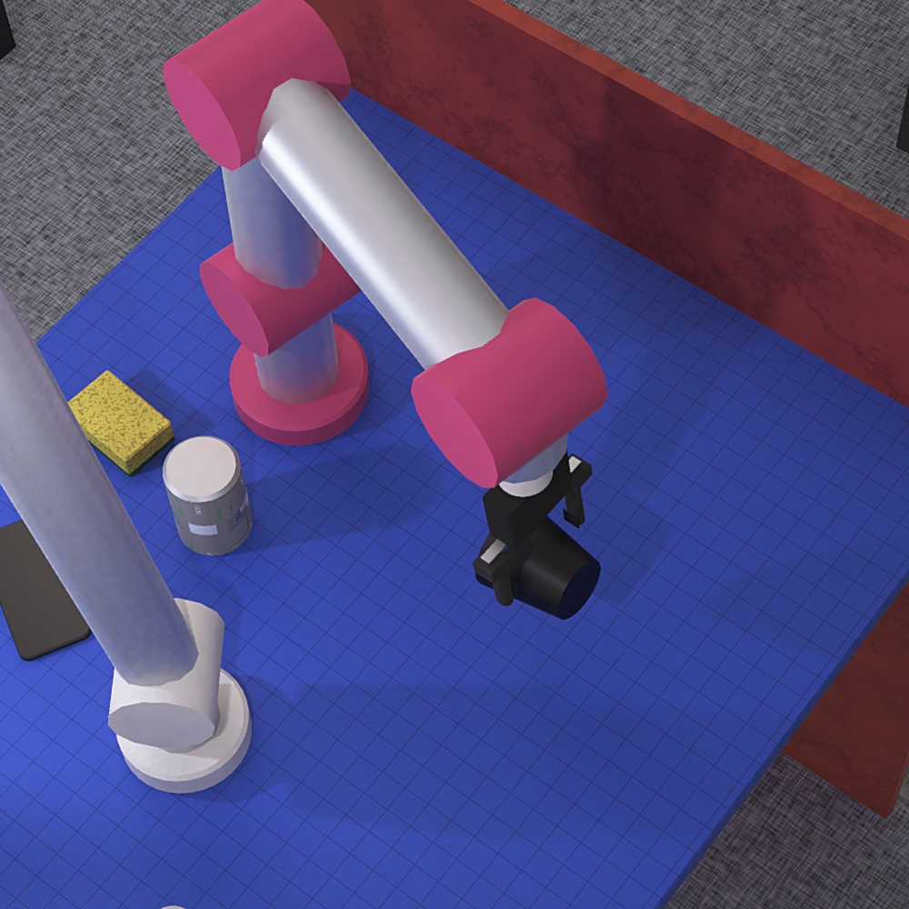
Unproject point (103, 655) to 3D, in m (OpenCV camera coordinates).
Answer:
(-0.335, 0.192, 2.112)

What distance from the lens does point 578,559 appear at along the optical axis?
6.433 ft

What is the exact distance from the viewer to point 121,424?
221.2 cm

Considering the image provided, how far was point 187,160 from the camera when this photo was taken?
3.600 metres

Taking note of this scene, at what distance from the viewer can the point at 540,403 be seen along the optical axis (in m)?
1.727

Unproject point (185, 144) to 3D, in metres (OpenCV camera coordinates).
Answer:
(-0.438, -0.505, 3.617)

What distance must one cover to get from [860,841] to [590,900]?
1065 mm

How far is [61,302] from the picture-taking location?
3457 mm

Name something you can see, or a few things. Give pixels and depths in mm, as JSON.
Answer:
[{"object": "can", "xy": [207, 494], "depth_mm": 2075}, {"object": "cup", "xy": [550, 571], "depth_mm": 1956}]

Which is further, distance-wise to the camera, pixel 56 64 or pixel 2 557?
pixel 56 64

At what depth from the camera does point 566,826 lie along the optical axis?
2003 mm

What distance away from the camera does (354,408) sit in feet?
7.288

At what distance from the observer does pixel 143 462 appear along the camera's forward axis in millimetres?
2217

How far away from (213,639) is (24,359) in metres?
0.488

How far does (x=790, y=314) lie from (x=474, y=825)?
623mm

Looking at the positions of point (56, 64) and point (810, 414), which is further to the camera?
point (56, 64)

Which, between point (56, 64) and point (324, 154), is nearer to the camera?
point (324, 154)

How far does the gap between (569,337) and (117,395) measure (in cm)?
65.4
